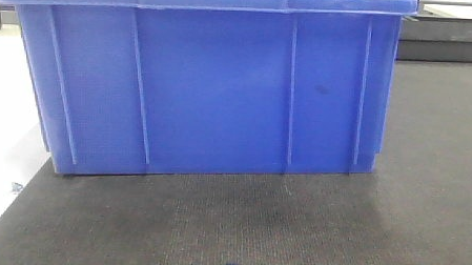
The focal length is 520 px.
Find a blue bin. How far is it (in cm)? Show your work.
Pixel: (206, 78)
Endpoints: (29, 69), (393, 66)
Apparent size = sqrt((393 - 29)^2 + (69 - 66)^2) = 364 px
Physical size ≈ 31.5 cm
Depth = focal length * physical size / apparent size = 520 * 31.5 / 364 = 45.0 cm
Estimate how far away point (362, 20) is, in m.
0.452
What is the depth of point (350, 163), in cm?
51.9
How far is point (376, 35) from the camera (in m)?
0.461
